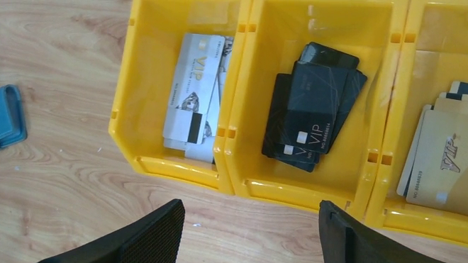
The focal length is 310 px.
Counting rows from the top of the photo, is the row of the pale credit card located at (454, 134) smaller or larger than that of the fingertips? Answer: Smaller
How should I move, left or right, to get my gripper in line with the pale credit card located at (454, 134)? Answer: Right
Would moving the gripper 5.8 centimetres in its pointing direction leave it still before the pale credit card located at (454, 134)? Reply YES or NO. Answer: YES
